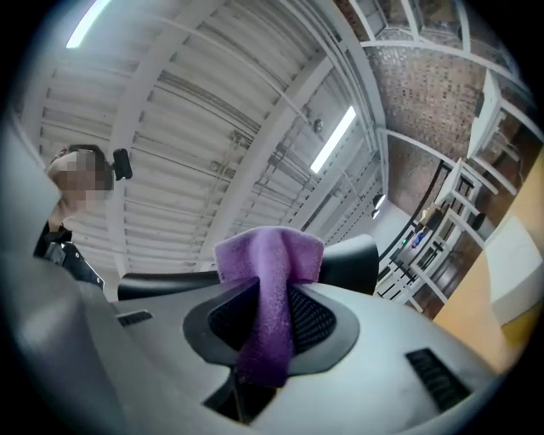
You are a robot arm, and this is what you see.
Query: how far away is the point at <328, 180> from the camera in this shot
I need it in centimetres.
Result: Approximately 277.4 centimetres.
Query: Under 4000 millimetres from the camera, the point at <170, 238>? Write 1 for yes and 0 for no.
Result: 1
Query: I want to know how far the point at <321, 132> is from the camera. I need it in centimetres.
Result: I'd estimate 209.6 centimetres.
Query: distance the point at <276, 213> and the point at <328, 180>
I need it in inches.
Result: approx 56.5 inches
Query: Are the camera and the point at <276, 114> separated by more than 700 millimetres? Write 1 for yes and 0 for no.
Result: 1
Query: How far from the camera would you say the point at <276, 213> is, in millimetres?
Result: Roughly 2884 millimetres.
